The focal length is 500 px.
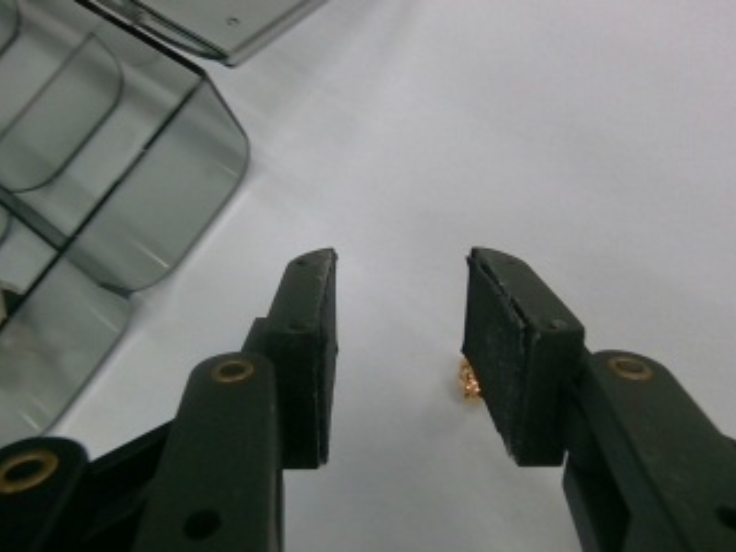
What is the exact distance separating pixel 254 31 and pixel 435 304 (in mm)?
93

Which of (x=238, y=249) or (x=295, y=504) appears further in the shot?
(x=238, y=249)

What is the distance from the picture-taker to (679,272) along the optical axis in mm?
140

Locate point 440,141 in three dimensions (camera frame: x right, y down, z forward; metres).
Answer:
(0.024, -0.044, 0.162)

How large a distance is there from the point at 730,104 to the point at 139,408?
203mm

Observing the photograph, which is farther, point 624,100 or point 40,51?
point 40,51

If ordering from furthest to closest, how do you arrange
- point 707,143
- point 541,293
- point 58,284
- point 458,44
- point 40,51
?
point 40,51 → point 458,44 → point 707,143 → point 58,284 → point 541,293

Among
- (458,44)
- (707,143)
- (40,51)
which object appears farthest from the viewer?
(40,51)

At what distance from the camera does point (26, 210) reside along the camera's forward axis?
0.576 ft

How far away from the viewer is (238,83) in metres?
0.179

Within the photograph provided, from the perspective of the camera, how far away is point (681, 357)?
0.133 metres

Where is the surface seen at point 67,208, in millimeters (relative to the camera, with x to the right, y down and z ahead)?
(-104, -24, 174)

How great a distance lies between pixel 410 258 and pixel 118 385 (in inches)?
3.91

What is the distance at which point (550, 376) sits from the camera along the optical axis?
73 millimetres

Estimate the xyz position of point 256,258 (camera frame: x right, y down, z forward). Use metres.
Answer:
(-0.036, -0.006, 0.161)

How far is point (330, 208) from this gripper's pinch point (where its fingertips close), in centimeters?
6.1

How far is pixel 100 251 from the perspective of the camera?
0.422ft

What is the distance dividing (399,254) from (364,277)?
0.50 inches

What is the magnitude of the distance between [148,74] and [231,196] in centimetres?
5.9

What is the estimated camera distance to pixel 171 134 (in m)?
0.126

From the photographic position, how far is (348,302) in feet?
0.500

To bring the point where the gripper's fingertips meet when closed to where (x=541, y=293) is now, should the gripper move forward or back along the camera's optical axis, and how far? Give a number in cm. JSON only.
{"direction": "back", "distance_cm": 3.2}

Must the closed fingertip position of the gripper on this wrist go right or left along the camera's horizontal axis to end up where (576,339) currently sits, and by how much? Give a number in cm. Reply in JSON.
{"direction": "right", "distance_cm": 2.0}

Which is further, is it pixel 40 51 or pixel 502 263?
pixel 40 51

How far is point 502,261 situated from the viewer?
3.61 inches

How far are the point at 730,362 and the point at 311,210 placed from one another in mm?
127

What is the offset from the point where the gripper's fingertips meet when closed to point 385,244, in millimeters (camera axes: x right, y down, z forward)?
(-5, -16, 43)
